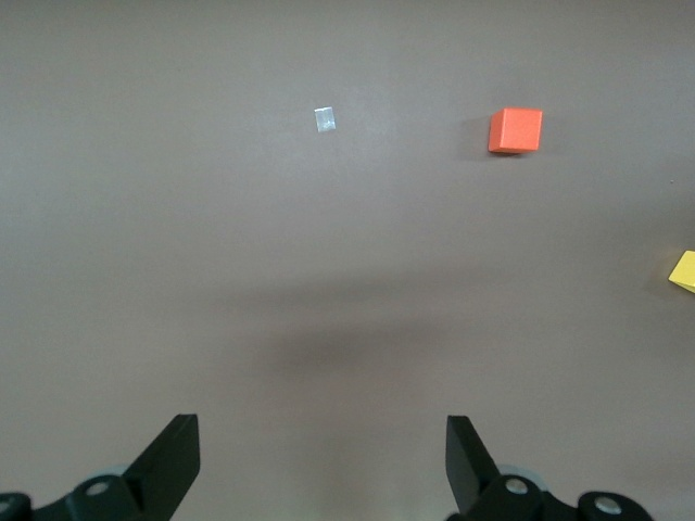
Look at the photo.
Compute the norm of the vector from the point at (538, 205) to the point at (380, 251). In cm, please.
Answer:
23.0 cm
Say whether the point at (129, 129) is located less than 90 cm from the camera that shot this. Reply YES or NO.
Answer:
YES
Now find how far the point at (174, 134) is from the point at (454, 411). In cm, please.
Answer:
57.2 cm
Estimate the camera's range to the point at (538, 205). In cm, please.
Answer:
58.9 cm
What's the camera depth reading for the point at (237, 310) in cm?
Answer:
61.2 cm
Work out how far the point at (341, 100) is from the camera's viewpoint. In cm, please.
Answer:
55.9 cm
